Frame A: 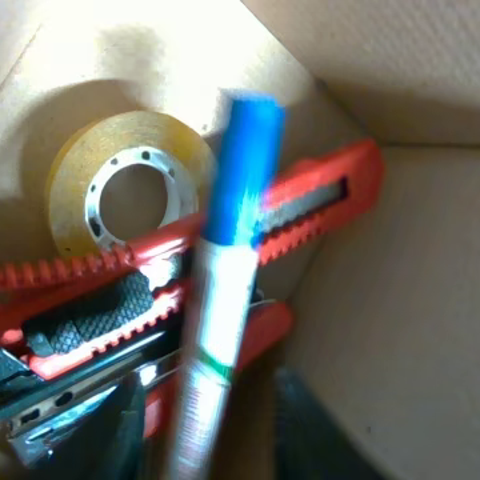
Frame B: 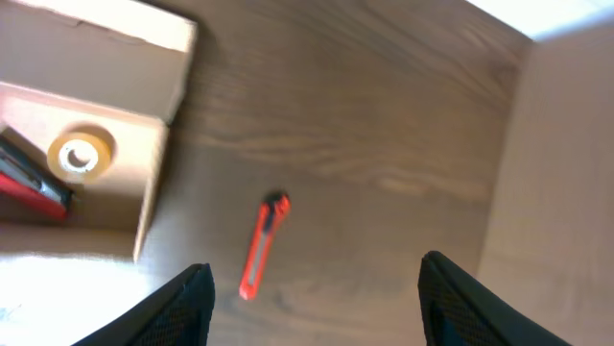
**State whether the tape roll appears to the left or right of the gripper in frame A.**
left

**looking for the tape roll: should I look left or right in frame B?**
left

